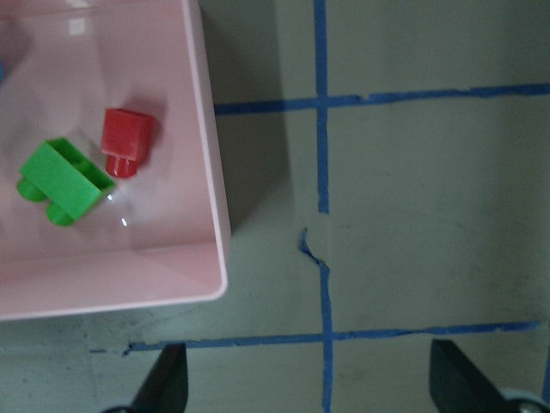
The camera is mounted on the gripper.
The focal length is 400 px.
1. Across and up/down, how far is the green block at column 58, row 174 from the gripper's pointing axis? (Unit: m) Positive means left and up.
+0.197, +0.069
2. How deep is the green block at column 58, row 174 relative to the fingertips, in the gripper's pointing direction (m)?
0.181
